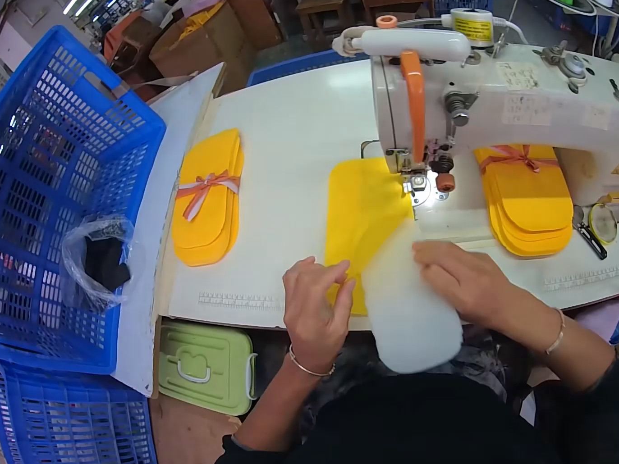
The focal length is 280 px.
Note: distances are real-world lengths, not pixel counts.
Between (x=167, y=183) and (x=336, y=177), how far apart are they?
0.39 meters

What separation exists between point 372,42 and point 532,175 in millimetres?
281

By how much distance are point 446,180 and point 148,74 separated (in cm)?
209.0

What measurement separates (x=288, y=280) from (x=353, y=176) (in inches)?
7.81

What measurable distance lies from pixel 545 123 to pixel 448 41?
123 millimetres

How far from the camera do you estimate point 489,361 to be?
384mm

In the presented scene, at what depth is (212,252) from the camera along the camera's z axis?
43.6cm

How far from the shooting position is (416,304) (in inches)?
9.88

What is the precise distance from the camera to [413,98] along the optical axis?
0.16 meters

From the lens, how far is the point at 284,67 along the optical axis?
3.759ft

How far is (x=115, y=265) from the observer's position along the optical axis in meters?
0.52

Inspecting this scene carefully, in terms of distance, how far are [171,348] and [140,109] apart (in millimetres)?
612

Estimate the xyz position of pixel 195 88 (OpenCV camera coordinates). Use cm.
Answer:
(-34.0, -41.9, 69.0)

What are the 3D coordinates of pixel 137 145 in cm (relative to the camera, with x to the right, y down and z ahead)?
(-51.6, -25.4, 68.3)

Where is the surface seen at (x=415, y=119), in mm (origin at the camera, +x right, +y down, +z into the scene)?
(74, -79, 172)

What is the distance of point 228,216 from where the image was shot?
44.4cm

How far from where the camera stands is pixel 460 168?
0.36 m

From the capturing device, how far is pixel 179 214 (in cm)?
45.9
